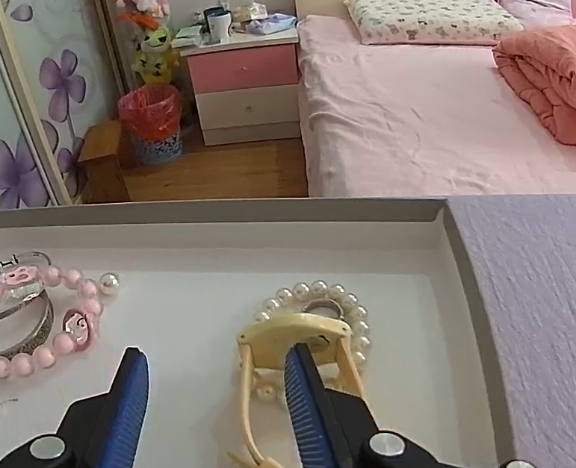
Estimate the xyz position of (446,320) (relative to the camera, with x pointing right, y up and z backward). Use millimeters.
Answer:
(81, -43, -222)

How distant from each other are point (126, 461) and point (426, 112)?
1153mm

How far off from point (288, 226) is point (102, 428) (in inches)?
7.88

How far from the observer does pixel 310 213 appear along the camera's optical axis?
0.877 ft

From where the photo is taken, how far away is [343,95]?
4.001 feet

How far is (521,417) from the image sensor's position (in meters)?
0.179

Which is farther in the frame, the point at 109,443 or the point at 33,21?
the point at 33,21

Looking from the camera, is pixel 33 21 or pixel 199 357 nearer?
pixel 199 357

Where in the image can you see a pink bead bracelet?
(28, 315)

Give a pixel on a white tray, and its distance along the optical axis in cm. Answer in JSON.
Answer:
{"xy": [465, 266], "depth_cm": 21.9}

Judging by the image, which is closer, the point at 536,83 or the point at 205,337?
the point at 205,337

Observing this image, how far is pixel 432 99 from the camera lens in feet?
3.822

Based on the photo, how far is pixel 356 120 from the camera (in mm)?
1093

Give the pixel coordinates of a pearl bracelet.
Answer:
(319, 296)

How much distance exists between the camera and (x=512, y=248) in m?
0.268

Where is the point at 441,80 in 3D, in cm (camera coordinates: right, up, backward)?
(46.4, 44.7, -126.3)

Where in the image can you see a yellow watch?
[279,355]

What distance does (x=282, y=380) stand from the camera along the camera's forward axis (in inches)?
7.82

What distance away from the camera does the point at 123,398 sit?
0.089 m

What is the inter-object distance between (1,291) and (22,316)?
0.020 m

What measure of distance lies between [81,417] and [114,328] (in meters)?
0.164
